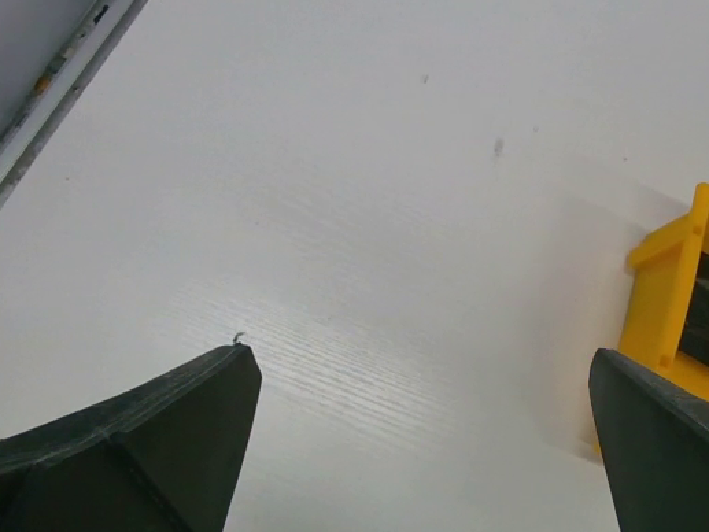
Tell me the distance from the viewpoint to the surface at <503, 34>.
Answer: 463mm
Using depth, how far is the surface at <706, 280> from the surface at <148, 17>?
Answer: 433mm
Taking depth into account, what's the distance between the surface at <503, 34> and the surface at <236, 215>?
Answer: 252mm
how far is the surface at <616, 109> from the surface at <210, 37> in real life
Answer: 308mm
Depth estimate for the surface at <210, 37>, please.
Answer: 436mm
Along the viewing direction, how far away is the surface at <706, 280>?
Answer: 398mm
